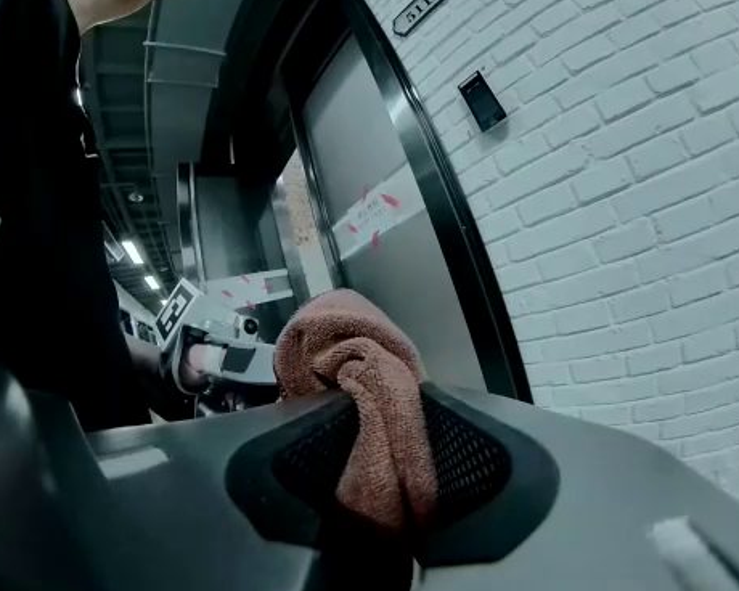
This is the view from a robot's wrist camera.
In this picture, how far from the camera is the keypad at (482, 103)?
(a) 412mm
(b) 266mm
(a)
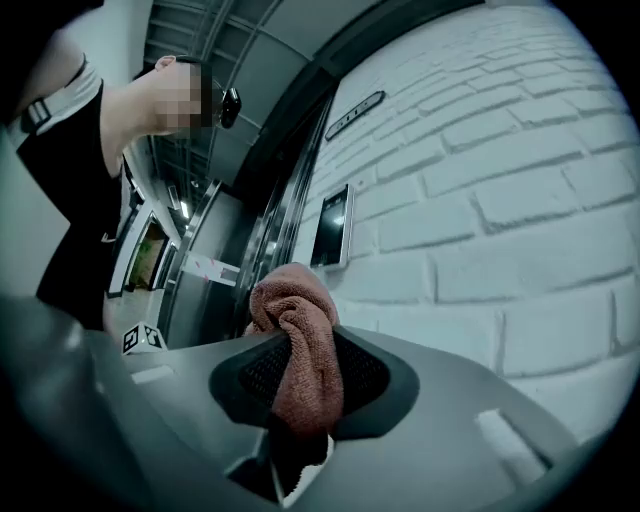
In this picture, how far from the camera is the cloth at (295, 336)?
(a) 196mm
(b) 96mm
(b)
